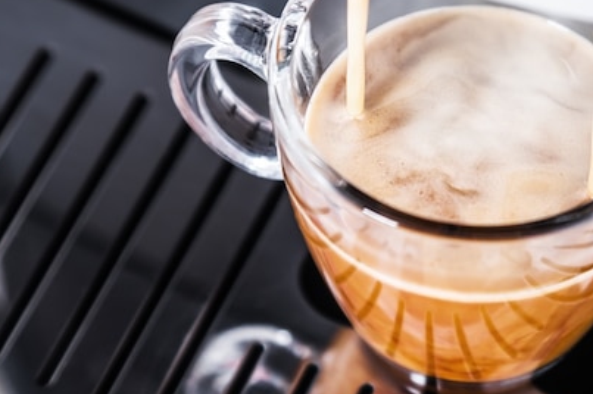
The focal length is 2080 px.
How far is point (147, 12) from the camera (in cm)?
39.9
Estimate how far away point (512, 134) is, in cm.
36.0
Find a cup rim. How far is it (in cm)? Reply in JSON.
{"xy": [443, 228], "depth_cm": 32.6}
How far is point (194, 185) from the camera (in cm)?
38.8
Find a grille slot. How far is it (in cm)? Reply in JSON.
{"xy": [108, 265], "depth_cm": 37.9}
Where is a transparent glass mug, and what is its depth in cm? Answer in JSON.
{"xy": [417, 256], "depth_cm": 33.6}
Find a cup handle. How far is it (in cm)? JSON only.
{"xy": [214, 88], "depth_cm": 37.6}
